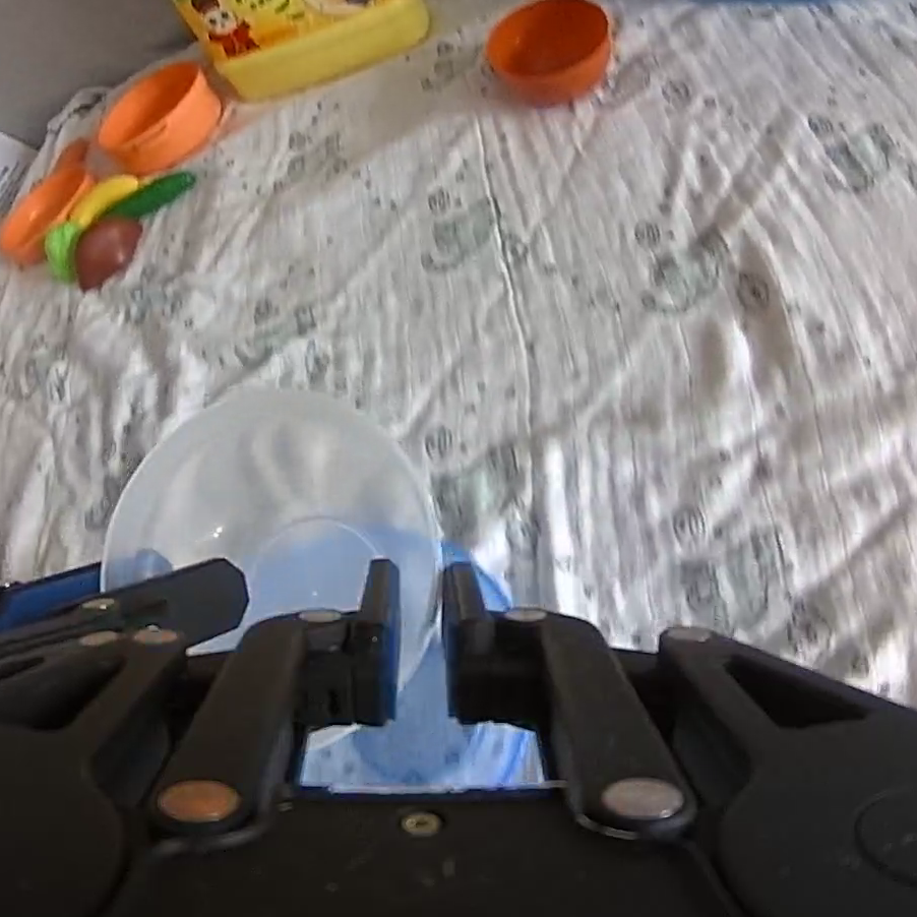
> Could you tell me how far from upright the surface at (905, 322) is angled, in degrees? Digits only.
90
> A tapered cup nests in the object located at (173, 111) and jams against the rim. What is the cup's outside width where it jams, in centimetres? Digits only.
9
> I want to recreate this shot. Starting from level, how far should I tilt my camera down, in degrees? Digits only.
57
